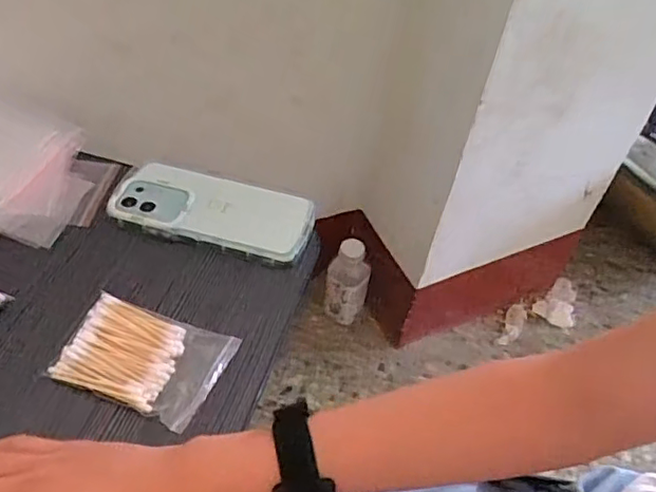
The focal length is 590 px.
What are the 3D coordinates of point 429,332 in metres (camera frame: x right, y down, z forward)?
(0.174, 0.148, 1.011)

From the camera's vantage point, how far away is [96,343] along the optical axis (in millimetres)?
412

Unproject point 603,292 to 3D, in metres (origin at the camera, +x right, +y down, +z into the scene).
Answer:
(0.527, 0.090, 1.124)

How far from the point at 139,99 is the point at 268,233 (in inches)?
11.80

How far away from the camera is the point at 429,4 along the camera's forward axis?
666mm

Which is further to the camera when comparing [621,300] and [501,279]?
[621,300]

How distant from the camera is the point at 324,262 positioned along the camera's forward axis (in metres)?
0.97

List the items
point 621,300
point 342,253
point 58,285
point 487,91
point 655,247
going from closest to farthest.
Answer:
point 58,285 → point 487,91 → point 342,253 → point 621,300 → point 655,247

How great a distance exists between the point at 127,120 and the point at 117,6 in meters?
0.12

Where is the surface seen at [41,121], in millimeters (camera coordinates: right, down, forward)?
(-269, -117, 556)

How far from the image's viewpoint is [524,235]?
3.024ft

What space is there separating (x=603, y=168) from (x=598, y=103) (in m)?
0.15

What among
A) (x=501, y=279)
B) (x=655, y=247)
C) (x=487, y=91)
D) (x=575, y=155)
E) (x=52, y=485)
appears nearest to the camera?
(x=52, y=485)

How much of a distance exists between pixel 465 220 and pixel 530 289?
308 millimetres

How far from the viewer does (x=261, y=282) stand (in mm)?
481

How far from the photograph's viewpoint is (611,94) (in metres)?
0.74

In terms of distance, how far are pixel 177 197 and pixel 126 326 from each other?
0.13m

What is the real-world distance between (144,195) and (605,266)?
3.140 ft

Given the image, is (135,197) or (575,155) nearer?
(135,197)

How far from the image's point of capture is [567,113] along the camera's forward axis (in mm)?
728

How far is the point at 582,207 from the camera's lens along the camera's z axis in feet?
3.07

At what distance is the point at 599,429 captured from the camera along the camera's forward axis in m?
0.32

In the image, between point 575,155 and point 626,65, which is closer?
point 626,65
